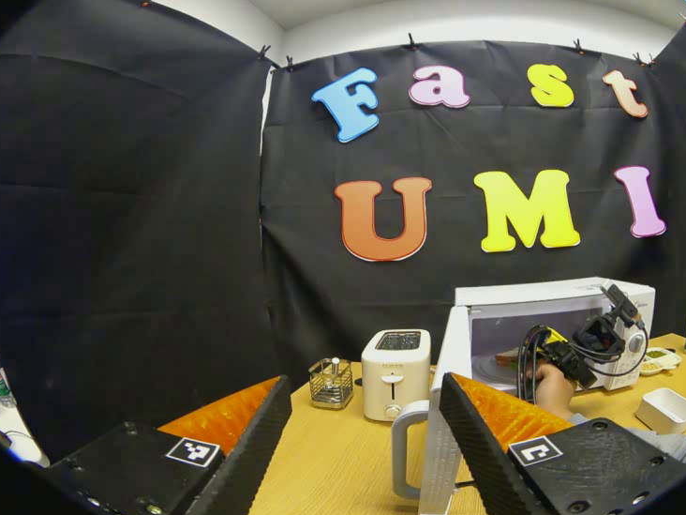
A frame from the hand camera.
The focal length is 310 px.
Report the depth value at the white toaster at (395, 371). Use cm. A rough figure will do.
46 cm.
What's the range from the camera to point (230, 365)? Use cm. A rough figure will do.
81 cm.
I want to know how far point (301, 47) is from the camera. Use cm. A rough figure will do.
117 cm.
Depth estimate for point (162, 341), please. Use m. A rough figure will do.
0.65 m.
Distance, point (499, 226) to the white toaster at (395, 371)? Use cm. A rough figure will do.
62 cm.
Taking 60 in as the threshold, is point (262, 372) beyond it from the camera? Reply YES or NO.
NO.
